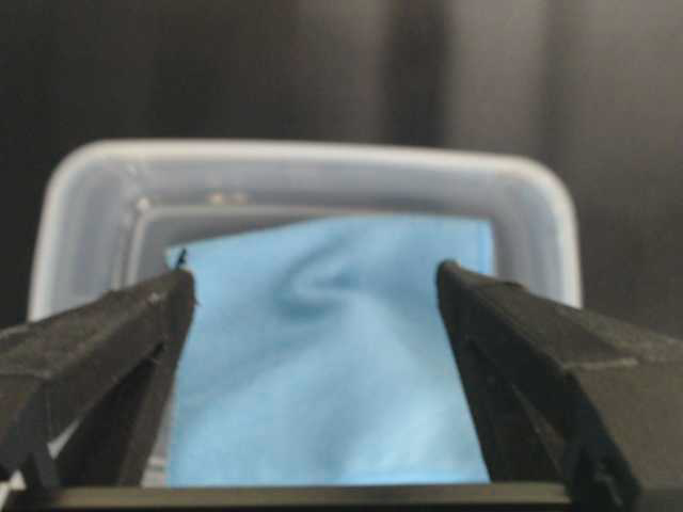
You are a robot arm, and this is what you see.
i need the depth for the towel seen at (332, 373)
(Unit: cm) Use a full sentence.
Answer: From where the picture was taken, the towel seen at (332, 373) is about 29.0 cm away.
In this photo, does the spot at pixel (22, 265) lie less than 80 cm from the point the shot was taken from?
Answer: Yep
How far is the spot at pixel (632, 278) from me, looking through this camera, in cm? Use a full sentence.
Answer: From the look of it, the spot at pixel (632, 278) is 32.3 cm from the camera.
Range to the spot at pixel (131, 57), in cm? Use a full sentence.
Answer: The estimated depth of the spot at pixel (131, 57) from the camera is 32.9 cm.
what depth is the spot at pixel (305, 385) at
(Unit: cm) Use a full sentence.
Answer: From where the picture was taken, the spot at pixel (305, 385) is about 29.0 cm away.
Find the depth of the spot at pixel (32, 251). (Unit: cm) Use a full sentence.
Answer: The estimated depth of the spot at pixel (32, 251) from the camera is 32.3 cm.
